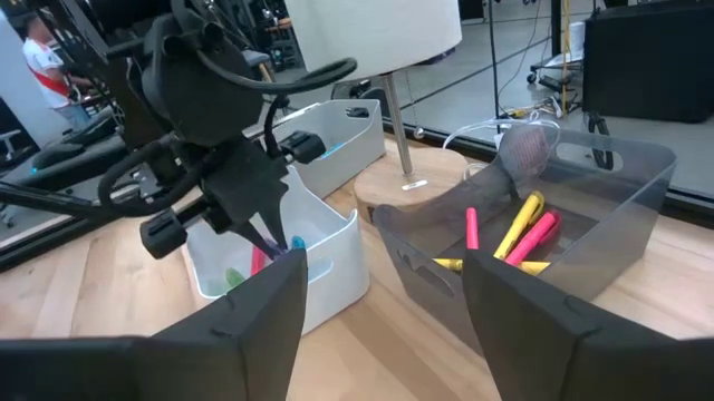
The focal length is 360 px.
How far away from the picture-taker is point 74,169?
0.932 m

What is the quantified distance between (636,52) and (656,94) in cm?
24.0

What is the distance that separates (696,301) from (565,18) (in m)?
2.987

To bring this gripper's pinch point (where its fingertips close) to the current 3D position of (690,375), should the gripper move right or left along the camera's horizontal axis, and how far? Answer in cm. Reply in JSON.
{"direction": "right", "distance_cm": 3.0}

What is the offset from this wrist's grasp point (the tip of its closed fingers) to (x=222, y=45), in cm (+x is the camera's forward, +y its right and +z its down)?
(11.5, -9.2, -11.7)

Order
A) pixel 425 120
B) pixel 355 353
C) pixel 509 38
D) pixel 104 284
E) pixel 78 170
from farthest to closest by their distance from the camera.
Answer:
pixel 509 38, pixel 425 120, pixel 78 170, pixel 104 284, pixel 355 353

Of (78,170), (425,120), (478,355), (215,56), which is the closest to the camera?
(215,56)

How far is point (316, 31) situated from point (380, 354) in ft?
0.924

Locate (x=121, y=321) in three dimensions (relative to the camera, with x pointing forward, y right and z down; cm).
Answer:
(40.5, -26.4, 13.5)

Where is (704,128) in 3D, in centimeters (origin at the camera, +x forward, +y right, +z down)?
(177.1, 174.1, -36.6)

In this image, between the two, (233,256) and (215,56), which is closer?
(215,56)

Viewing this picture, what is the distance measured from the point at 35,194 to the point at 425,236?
2.199 feet

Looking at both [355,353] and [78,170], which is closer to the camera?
[355,353]

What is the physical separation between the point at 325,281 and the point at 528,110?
2718mm

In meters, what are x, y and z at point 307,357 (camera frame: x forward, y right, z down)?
(0.294, -0.038, 0.127)

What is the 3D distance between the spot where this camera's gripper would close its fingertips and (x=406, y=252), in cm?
15.7

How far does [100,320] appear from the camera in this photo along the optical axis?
0.415m

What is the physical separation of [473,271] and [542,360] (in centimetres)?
3.1

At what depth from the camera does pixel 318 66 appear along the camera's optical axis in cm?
34.5

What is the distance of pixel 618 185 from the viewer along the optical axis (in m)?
0.301

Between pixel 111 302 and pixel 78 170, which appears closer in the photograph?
pixel 111 302

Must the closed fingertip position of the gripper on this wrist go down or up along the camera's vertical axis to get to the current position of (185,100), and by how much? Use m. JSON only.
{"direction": "up", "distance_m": 0.080}

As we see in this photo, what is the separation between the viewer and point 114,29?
0.810ft

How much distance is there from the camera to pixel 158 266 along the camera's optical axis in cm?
48.2

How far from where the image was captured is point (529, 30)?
176.81 inches

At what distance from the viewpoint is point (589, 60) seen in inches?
76.90

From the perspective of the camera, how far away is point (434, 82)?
152.90 inches
